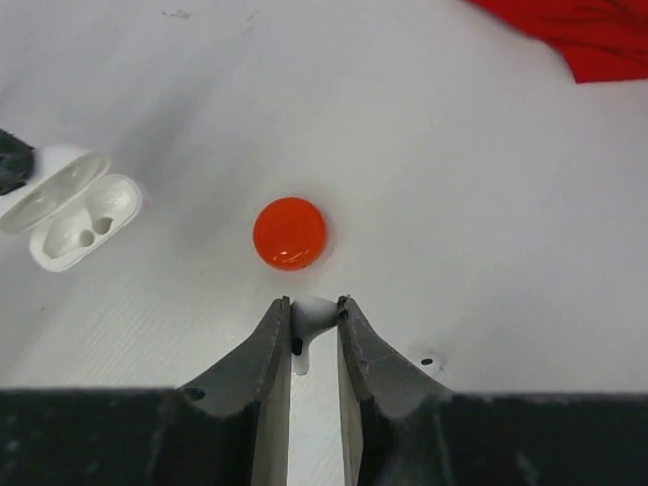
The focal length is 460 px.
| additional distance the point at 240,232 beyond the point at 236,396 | 0.247 meters |
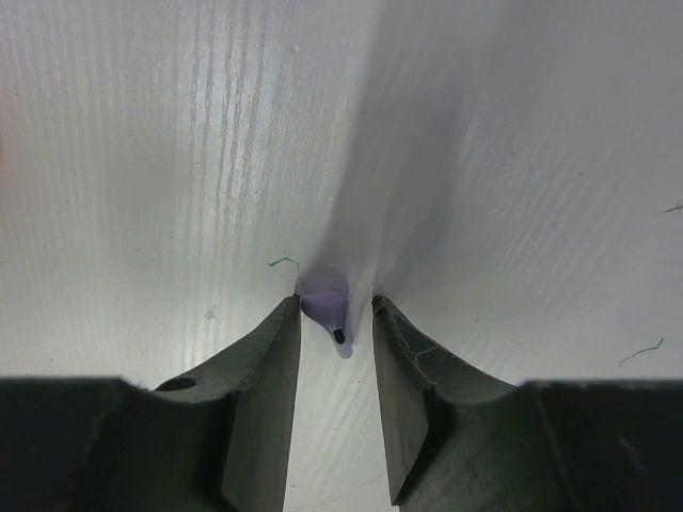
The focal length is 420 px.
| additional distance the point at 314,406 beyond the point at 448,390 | 0.112 meters |
